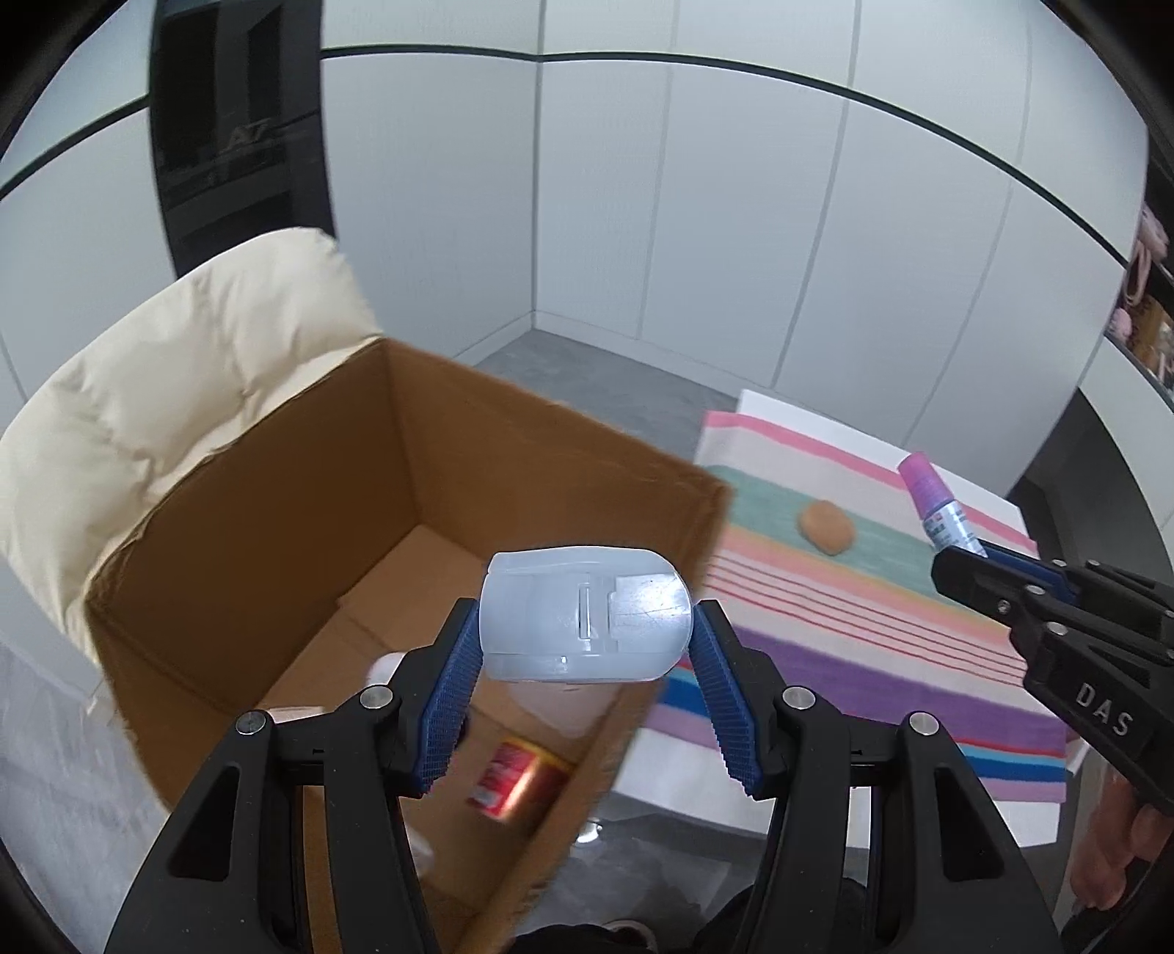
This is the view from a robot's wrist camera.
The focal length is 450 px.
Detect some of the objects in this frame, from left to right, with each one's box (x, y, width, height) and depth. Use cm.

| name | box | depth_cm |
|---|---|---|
| cardboard box | [87, 340, 641, 614] | 34.7 |
| red and yellow can | [468, 736, 105, 93] | 25.4 |
| striped tablecloth | [646, 412, 420, 391] | 35.5 |
| brown round object | [797, 500, 59, 56] | 42.1 |

